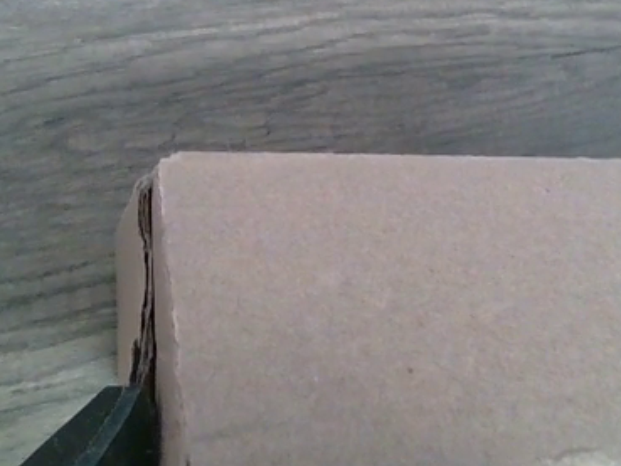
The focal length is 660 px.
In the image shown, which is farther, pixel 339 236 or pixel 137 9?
pixel 137 9

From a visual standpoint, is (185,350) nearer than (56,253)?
Yes

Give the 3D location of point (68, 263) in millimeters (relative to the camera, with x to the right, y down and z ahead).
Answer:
(-101, 13, 272)

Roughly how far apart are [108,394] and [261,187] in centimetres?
3.7

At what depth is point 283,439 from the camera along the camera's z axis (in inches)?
2.98

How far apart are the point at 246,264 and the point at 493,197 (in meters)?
0.045

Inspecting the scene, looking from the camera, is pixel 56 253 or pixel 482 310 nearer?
pixel 482 310

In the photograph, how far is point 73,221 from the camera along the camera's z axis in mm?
276

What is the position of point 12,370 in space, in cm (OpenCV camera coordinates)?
(-11.7, 5.4, 25.7)

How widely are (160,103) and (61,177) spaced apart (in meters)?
0.057

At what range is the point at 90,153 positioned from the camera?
11.23 inches

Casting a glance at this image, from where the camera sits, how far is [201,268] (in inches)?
3.54

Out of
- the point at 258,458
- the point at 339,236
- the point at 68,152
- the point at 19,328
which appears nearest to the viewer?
the point at 258,458

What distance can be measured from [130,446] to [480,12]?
34.2 cm

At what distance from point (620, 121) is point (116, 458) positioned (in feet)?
1.206

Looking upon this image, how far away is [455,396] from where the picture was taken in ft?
0.271

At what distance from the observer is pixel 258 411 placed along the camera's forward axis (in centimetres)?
7.7

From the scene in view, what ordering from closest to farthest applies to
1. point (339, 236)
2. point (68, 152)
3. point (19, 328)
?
1. point (339, 236)
2. point (19, 328)
3. point (68, 152)

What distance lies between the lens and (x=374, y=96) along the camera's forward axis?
334mm

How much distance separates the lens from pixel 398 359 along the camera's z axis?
0.085 m

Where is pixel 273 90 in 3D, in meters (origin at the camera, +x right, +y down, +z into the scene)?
(-0.018, -0.070, 0.319)

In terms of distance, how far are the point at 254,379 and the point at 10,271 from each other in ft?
0.715

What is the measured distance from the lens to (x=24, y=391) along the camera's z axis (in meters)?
0.256
